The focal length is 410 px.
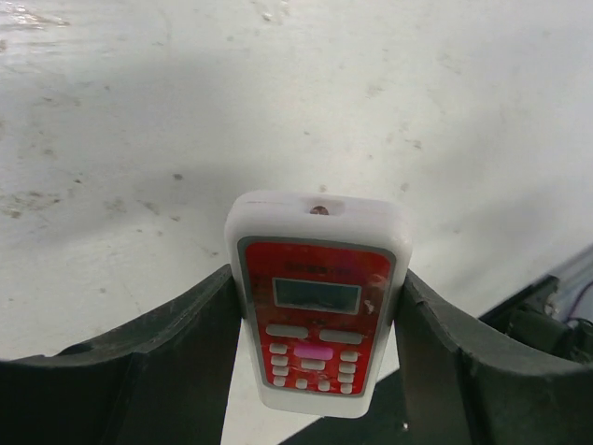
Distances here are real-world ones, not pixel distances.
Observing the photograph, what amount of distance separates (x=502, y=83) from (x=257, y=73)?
23.5 centimetres

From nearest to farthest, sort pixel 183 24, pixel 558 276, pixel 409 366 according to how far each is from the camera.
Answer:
1. pixel 409 366
2. pixel 183 24
3. pixel 558 276

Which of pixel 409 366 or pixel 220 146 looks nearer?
pixel 409 366

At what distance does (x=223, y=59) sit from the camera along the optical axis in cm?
21.4

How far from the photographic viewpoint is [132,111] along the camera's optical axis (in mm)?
199

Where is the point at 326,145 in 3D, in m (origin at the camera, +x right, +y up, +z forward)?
(0.020, 0.050, 0.261)

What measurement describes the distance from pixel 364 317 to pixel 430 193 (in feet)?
0.729

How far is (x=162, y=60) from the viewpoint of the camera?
0.199 metres

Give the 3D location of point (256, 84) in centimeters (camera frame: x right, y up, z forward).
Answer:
(-2.1, 7.6, 22.6)

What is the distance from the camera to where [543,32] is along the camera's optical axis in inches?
13.76

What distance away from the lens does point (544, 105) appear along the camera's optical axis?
382 millimetres

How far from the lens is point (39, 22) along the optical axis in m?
0.173

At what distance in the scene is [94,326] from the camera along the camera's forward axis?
218mm

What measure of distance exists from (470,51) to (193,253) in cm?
25.7

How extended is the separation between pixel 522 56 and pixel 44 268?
0.389 metres

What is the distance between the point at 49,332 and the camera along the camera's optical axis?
0.208 m

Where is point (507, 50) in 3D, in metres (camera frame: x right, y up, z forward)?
(0.181, 0.147, 0.330)

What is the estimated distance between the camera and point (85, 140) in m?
0.193

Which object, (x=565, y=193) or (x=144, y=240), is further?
(x=565, y=193)

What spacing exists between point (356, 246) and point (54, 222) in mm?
153

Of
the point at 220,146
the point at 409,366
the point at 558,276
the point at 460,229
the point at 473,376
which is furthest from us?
the point at 558,276

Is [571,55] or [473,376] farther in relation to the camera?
[571,55]

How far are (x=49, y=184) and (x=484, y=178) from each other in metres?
0.333
